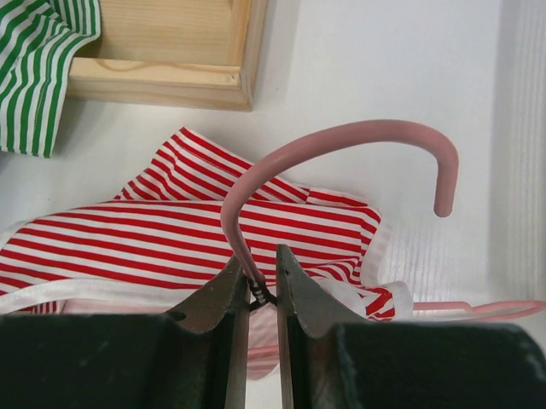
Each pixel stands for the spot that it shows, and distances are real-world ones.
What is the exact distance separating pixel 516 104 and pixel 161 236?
300 millimetres

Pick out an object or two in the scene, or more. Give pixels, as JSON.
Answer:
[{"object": "hanger", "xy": [341, 134]}]

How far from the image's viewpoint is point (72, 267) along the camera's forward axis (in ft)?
0.741

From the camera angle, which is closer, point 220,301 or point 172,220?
point 220,301

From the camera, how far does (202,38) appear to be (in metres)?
0.318

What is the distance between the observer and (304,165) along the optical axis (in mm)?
293

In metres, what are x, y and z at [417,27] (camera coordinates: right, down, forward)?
(0.128, -0.160, 0.294)

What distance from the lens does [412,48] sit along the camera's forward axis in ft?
0.958

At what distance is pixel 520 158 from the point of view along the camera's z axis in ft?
0.879

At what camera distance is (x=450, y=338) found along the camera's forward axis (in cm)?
3.3

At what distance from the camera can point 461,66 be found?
284mm

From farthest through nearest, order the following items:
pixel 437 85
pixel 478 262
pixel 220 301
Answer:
pixel 437 85, pixel 478 262, pixel 220 301

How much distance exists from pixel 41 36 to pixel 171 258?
0.800ft

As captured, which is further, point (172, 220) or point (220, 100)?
point (220, 100)

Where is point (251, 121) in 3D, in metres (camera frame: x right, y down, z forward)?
(-0.020, -0.079, 0.306)

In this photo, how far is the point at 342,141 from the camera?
0.269 feet

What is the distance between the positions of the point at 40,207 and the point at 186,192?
0.565 feet

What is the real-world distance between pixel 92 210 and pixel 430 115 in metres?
0.281
